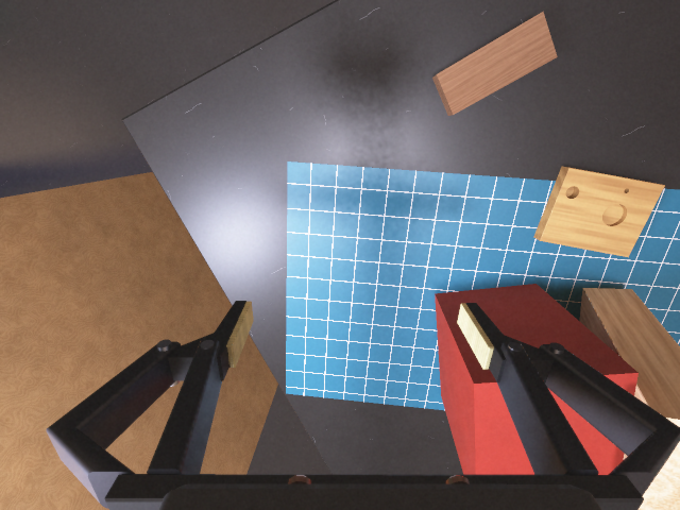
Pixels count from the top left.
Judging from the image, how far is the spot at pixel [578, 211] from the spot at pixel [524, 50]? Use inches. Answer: approx. 5.5 inches
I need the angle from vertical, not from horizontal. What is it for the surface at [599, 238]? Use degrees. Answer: approx. 90°
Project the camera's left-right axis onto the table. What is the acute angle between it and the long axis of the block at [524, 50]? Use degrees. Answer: approx. 29°
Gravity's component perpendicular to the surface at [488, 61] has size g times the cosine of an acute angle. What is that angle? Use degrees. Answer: approx. 0°
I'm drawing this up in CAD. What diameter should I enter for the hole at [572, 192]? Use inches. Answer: approx. 0.4 inches
